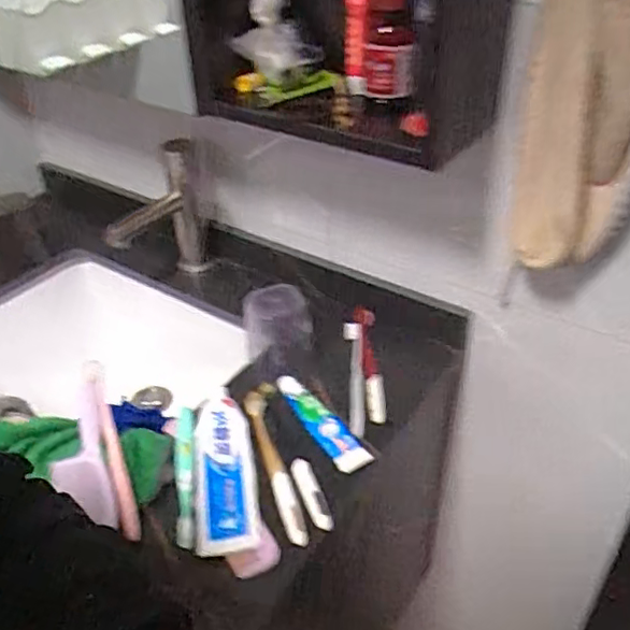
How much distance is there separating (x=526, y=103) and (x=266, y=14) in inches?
9.52

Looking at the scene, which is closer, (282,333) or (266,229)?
(282,333)

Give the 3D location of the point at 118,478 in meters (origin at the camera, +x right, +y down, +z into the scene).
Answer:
(-0.177, 0.148, 0.584)

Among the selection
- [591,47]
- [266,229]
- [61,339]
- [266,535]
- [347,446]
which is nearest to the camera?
[591,47]

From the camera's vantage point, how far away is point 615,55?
1.577 ft

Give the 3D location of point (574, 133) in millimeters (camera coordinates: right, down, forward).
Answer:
(213, -149, 531)

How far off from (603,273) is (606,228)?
5.2cm

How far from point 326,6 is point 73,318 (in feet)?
2.02

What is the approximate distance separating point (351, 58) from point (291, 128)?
0.11 meters

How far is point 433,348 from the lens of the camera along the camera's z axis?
0.76 meters

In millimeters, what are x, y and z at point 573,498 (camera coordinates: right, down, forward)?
(304, 215, 760)

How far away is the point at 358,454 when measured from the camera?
624 mm

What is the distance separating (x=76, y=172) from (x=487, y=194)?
2.007ft

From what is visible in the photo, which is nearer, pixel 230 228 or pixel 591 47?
pixel 591 47

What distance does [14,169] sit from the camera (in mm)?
1007

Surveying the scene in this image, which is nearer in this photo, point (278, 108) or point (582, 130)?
point (582, 130)

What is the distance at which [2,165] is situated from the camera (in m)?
1.00

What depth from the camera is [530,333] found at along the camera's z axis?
693mm

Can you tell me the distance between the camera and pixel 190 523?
57.3cm

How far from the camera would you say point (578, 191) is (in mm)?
565

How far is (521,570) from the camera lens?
32.85 inches

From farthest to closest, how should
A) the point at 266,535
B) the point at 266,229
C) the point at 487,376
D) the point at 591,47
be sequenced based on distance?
the point at 266,229
the point at 487,376
the point at 266,535
the point at 591,47

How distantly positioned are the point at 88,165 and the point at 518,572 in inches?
32.94
